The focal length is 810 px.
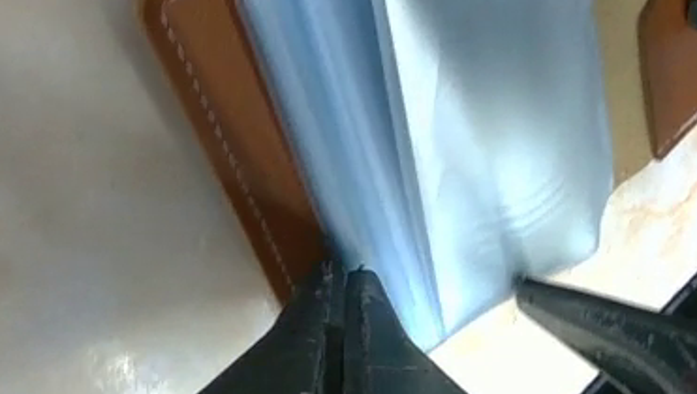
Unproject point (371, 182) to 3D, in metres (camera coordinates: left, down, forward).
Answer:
(-0.004, -0.002, 0.137)

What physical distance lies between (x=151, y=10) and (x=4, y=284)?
4.6 cm

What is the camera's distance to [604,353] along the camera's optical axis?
5.95 inches

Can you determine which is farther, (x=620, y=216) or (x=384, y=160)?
(x=620, y=216)

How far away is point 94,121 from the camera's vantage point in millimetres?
117

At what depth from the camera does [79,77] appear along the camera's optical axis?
0.373 feet

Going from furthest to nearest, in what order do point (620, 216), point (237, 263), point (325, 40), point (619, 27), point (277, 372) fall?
point (620, 216) → point (619, 27) → point (237, 263) → point (325, 40) → point (277, 372)

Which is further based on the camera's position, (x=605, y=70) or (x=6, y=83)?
(x=605, y=70)

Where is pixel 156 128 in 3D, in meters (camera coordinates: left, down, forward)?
(0.029, -0.011, 0.124)

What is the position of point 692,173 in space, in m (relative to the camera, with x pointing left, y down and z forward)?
(-0.095, -0.007, 0.226)

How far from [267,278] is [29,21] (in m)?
0.06

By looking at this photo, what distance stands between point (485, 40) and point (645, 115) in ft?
0.25

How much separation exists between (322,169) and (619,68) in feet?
0.27

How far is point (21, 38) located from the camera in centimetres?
10.7

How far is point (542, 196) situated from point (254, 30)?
74 millimetres

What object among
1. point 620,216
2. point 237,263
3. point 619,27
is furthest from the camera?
point 620,216

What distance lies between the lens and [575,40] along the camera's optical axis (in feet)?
0.51

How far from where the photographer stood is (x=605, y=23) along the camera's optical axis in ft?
0.56

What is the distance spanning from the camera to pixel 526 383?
216mm

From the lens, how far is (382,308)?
12.0cm

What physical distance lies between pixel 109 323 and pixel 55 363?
0.01m

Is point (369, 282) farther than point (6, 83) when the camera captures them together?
Yes

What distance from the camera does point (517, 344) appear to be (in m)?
0.21
